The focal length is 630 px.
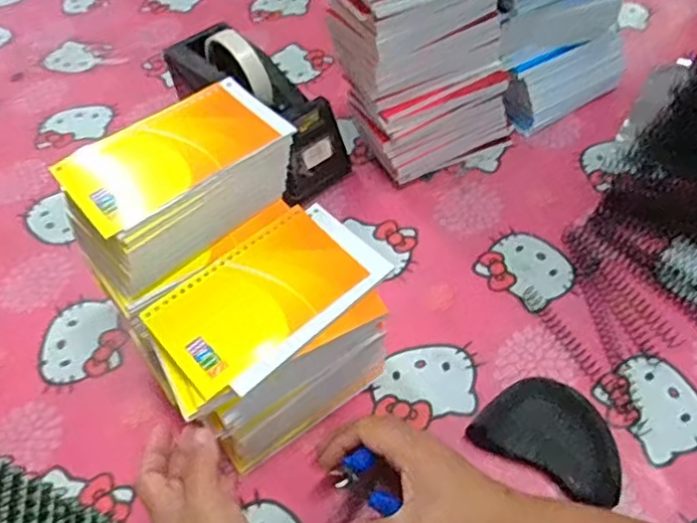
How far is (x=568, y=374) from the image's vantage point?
1.578ft

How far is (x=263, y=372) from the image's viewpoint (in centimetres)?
38.5

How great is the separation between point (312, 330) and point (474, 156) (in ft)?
1.063

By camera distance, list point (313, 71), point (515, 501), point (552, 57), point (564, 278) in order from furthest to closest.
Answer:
1. point (313, 71)
2. point (552, 57)
3. point (564, 278)
4. point (515, 501)

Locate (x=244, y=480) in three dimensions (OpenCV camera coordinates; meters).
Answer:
(-0.075, 0.158, 0.462)

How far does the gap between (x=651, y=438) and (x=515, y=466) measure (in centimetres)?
10.3

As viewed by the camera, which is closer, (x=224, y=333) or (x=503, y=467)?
(x=224, y=333)

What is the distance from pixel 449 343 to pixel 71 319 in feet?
1.070

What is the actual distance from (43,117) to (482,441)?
61.8 cm

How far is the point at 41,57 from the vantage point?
830mm

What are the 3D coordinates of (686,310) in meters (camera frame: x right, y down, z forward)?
(0.279, 0.040, 0.504)

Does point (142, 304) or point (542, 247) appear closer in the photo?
point (142, 304)

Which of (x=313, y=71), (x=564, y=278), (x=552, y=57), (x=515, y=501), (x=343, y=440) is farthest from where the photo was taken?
(x=313, y=71)

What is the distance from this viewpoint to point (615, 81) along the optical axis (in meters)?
0.663

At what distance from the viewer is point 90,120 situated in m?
0.745

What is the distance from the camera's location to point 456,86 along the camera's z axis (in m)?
0.585

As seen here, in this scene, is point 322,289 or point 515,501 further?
point 322,289

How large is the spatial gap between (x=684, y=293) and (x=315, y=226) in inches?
12.57

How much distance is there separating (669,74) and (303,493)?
0.556 metres

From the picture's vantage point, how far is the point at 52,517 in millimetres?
302

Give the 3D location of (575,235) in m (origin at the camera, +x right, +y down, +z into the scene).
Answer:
(0.206, -0.023, 0.560)

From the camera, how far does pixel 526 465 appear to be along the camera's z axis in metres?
0.438

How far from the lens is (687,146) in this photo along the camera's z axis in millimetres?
587
